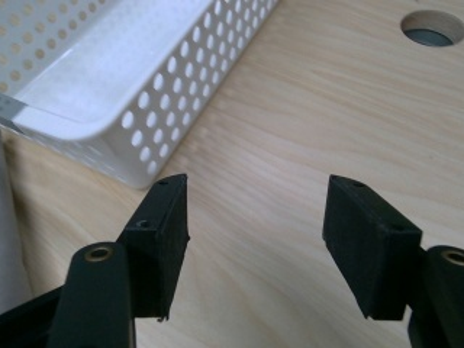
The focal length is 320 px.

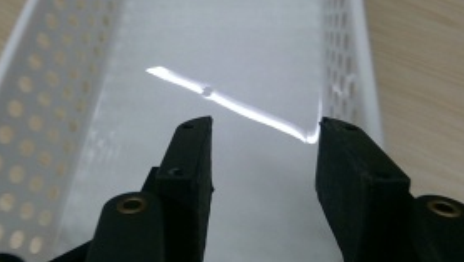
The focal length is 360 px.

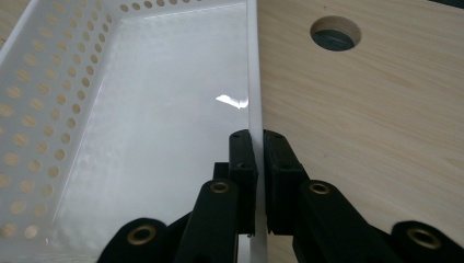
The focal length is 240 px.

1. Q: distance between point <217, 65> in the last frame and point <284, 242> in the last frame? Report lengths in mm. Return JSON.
{"result_mm": 168}
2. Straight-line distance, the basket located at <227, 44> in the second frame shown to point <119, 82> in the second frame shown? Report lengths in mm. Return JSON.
{"result_mm": 80}
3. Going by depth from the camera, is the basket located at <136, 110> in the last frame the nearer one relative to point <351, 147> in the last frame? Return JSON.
{"result": false}
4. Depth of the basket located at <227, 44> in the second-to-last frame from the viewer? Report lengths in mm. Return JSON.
{"result_mm": 257}
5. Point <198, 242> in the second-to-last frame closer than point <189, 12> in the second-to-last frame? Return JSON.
{"result": true}
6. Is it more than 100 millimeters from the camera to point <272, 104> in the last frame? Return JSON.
{"result": true}
